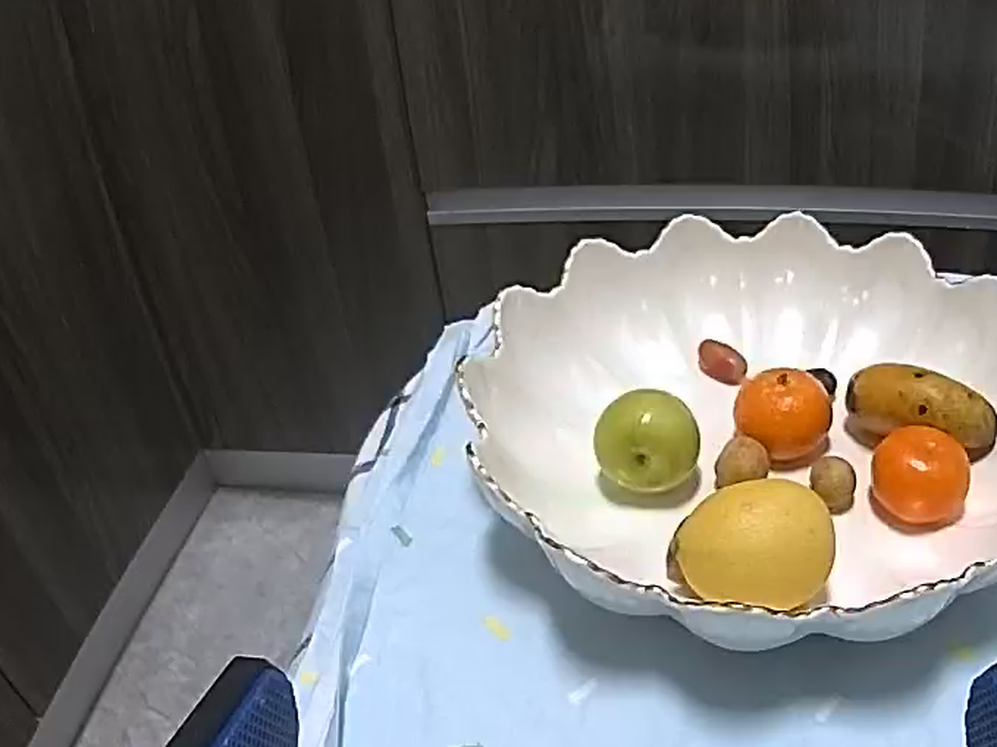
If the green apple and the spotted mango swapped places, on which side of the green apple would the spotted mango then be in the image, right or left?
Answer:
Left
Facing the camera, which way do I nudge the green apple so it gets nearer the spotted mango, my right or left?
Answer:
Left
